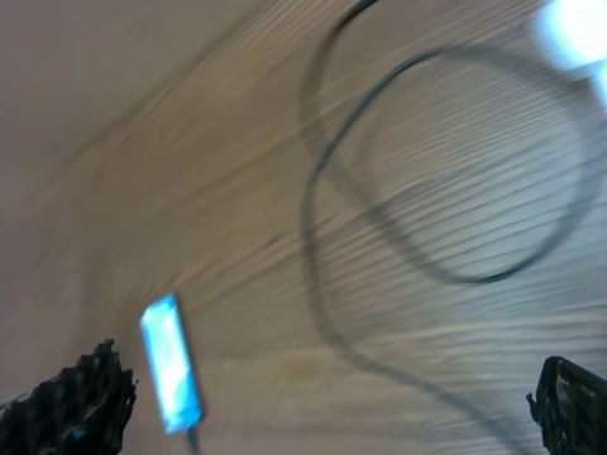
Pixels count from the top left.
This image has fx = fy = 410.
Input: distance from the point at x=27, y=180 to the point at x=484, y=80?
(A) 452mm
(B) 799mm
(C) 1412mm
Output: B
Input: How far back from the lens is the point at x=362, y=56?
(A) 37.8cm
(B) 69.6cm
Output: A
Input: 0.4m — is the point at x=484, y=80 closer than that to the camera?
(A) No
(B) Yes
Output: B
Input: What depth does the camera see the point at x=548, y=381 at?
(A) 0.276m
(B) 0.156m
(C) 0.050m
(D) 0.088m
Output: D
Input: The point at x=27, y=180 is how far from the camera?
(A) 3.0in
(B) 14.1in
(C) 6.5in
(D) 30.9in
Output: D
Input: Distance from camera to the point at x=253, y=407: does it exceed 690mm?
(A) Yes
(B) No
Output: B
